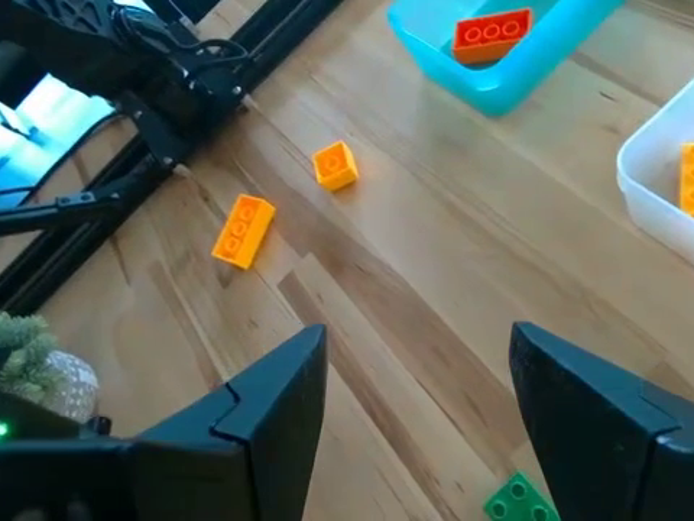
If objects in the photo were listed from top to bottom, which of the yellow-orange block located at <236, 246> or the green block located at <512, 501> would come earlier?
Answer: the yellow-orange block
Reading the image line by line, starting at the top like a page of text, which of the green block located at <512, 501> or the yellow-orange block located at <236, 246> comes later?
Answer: the green block
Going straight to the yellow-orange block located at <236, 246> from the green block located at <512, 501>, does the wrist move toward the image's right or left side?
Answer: left
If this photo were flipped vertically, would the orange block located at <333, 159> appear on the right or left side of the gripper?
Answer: left
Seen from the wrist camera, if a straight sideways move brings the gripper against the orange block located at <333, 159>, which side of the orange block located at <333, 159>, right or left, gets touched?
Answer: right
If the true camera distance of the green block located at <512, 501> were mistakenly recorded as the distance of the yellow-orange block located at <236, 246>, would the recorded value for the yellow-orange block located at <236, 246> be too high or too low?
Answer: too low
